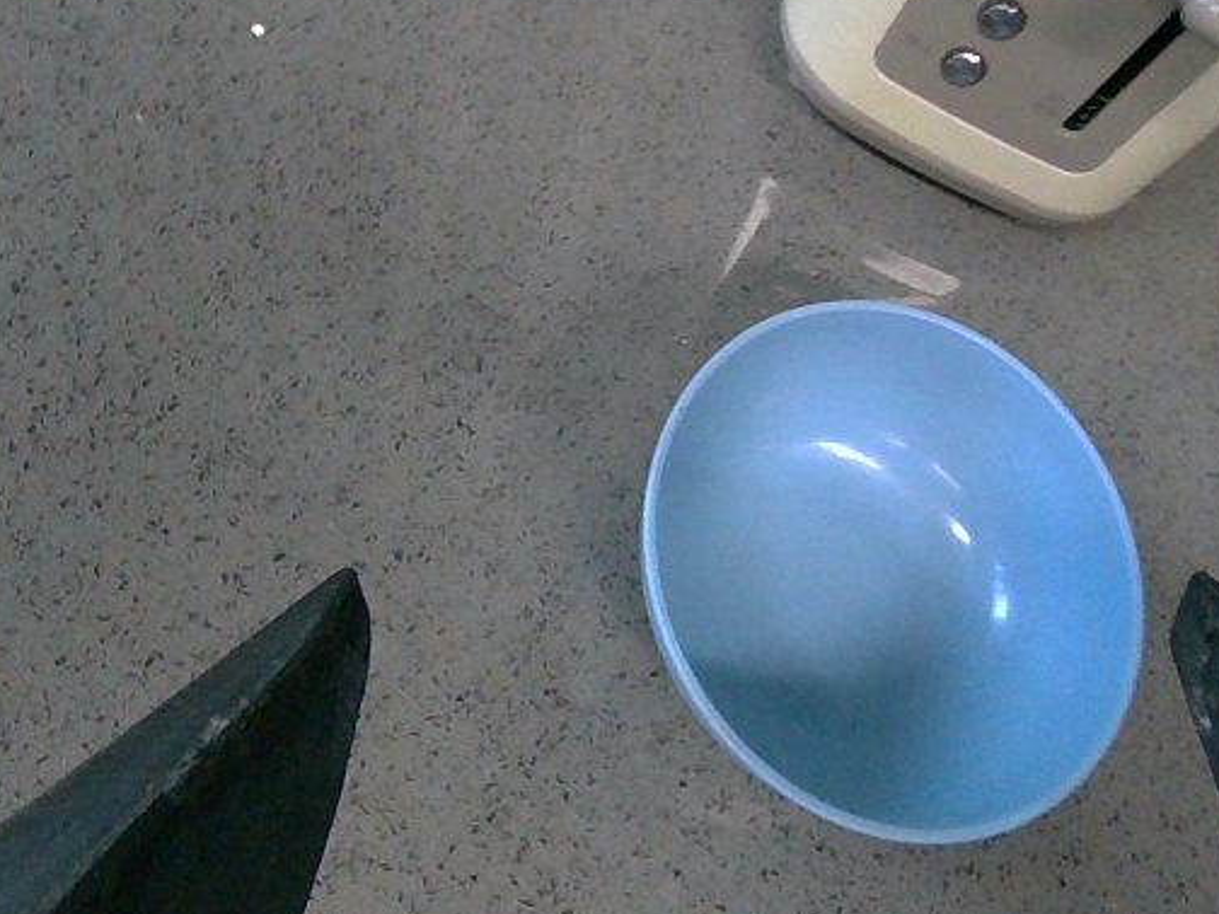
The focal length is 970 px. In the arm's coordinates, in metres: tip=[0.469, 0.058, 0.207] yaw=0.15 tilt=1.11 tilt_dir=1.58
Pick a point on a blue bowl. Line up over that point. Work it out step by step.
Blue bowl: at (896, 600)
Spot straight below the gripper: (511, 839)
Gap right in the image ≈ 0.108 m
Gap up in the image ≈ 0.071 m
Image right, in the arm's axes = (cos(yaw), sin(yaw)) = (cos(0.15), sin(0.15)) = (0.989, 0.149)
Image up, in the arm's axes = (-sin(yaw), cos(yaw)) = (-0.149, 0.989)
Move = gap right × image right + gap up × image up = 0.108 × (0.989, 0.149) + 0.071 × (-0.149, 0.989) = (0.096, 0.086) m
Target = tip + move = (0.469, 0.058) + (0.096, 0.086) = (0.565, 0.144) m
Distance to move = √(0.096² + 0.086²) = 0.129 m
Lined up before the move (within 0.02 m)? 0.129 ≥ 0.02, so no
